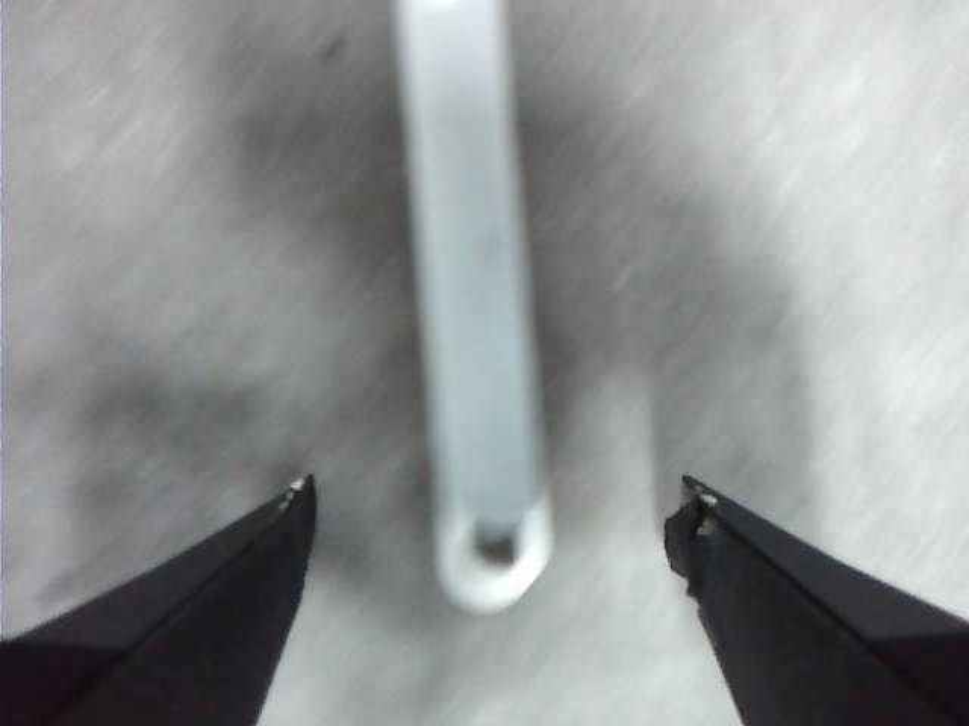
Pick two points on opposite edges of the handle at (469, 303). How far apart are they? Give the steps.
Physical size ≈ 2.4 cm
Endpoints: (419, 308), (532, 299)
Size in pixels = √((532 - 419)² + (308 - 299)²) = 113 px
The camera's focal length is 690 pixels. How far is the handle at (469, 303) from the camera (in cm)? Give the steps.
Distance from the camera = focal length × physical size / size in pixels = 690 × 2.4 / 113 = 14.7 cm
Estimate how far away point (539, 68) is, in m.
0.152
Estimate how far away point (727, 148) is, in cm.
15.6
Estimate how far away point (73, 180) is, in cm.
13.7
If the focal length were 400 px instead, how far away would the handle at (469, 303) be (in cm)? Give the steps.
Distance from the camera = focal length × physical size / size in pixels = 400 × 2.4 / 113 = 8.5 cm
